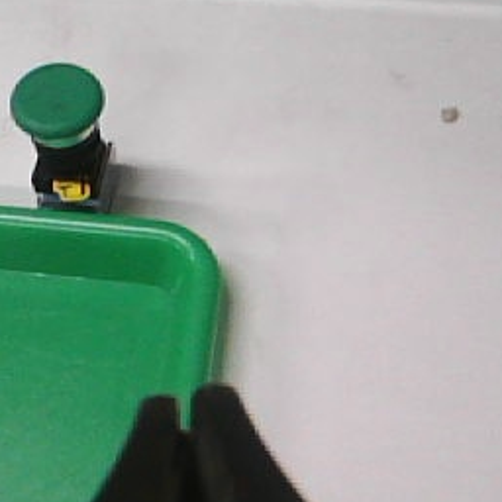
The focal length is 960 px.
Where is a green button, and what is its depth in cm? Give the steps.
Location: (57, 99)
Edge pixels: (10, 102), (102, 102)
Apparent size = 102 − 10 = 92 px
Physical size ≈ 3.7 cm
Distance = focal length × physical size ÷ apparent size = 960 × 3.7 ÷ 92 = 38.6 cm
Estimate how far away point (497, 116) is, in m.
0.47
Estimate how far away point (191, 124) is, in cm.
47.4
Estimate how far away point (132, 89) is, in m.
0.49
